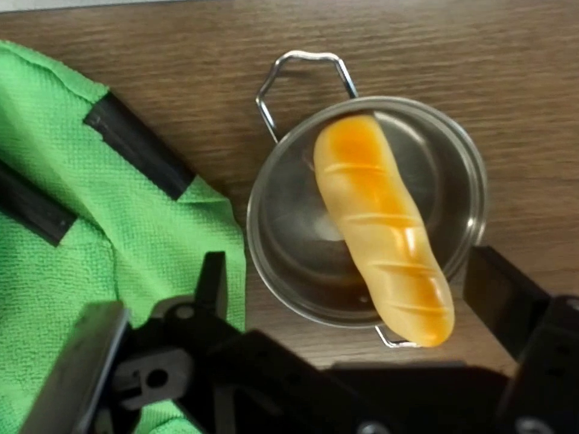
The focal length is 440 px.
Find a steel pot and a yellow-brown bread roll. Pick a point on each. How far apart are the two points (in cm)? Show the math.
Steel pot: pixel (304, 240), depth ≈ 21.0 cm
Yellow-brown bread roll: pixel (385, 235), depth ≈ 17.1 cm
Offset across the image ≈ 2.9 cm
Depth offset = 21.0 - 17.1 = 3.9 cm
Distance = √(offset across the image² + depth offset²) = √(2.9² + 3.9²) = 4.9 cm
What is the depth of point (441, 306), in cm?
17.0
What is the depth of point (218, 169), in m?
0.201
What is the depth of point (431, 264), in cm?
17.3
